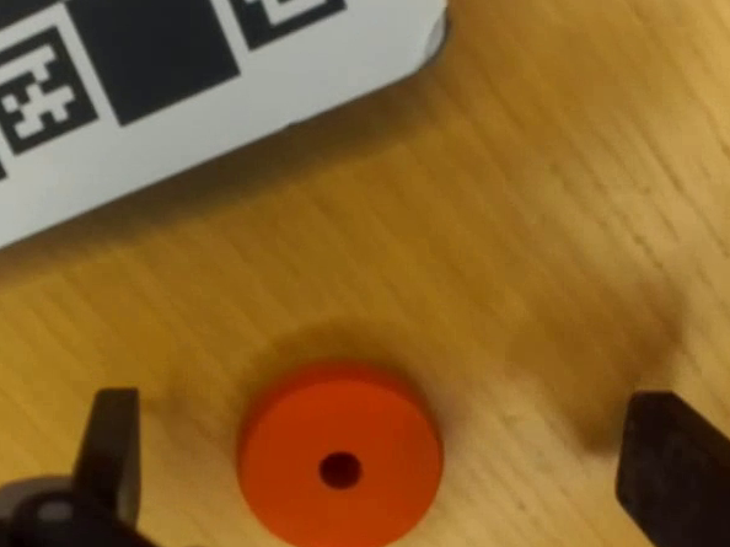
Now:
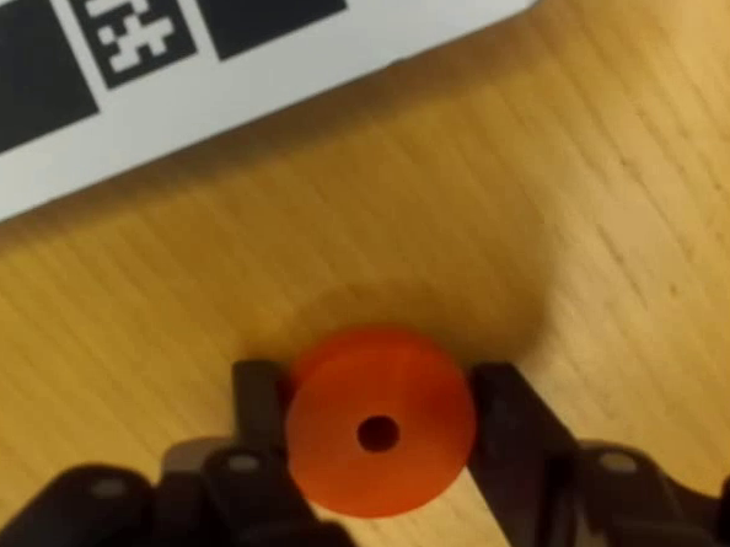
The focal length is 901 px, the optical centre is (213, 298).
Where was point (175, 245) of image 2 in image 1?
[98, 302]
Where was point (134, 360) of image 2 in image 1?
[63, 416]
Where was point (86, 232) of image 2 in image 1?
[11, 291]
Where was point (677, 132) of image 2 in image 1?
[591, 186]
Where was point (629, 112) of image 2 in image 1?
[541, 167]
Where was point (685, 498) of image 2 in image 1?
on the gripper
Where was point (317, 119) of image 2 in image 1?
[232, 179]
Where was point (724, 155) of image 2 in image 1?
[640, 208]
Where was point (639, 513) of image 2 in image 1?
on the gripper
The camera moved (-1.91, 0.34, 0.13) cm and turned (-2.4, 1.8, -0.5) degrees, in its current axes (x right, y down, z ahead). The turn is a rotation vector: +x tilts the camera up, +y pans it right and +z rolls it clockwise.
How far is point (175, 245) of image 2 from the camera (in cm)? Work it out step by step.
In image 1: (98, 302)
Lens distortion: small
Without the rotation = (98, 302) rotated by (2.4, -1.8, 0.5) degrees = (69, 263)
Parallax in x = 69 − 175 = -106 px
Pixels from centre = 69 − 213 = -144 px
Depth = (focal length × move right − pixels from centre × move ahead) / parallax = (901 × (-1.91) − (-144) × 0.13) / (-106) = (-1720.91 − (-18.72)) / (-106) = -1702.19 / (-106) = 16.1 cm
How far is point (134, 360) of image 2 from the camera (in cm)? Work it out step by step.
In image 1: (63, 416)
Lens distortion: small
Without the rotation = (63, 416) rotated by (2.4, -1.8, 0.5) degrees = (34, 377)
Parallax in x = 34 − 134 = -100 px
Pixels from centre = 34 − 213 = -179 px
Depth = (focal length × move right − pixels from centre × move ahead) / parallax = (901 × (-1.91) − (-179) × 0.13) / (-100) = (-1720.91 − (-23.27)) / (-100) = -1697.64 / (-100) = 17.0 cm
